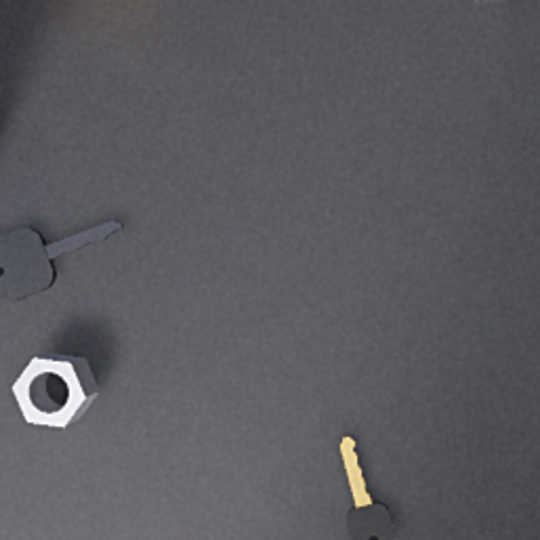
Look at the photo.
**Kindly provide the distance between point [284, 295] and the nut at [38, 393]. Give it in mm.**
Estimated: 108mm.

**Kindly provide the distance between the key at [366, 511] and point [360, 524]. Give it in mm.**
Estimated: 6mm.

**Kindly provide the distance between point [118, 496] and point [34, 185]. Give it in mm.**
Estimated: 133mm.

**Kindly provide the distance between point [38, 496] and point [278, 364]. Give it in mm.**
Estimated: 116mm.

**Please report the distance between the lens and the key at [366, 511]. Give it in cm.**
I'd say 26.2cm.

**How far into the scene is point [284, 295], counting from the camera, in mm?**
That's 270mm.

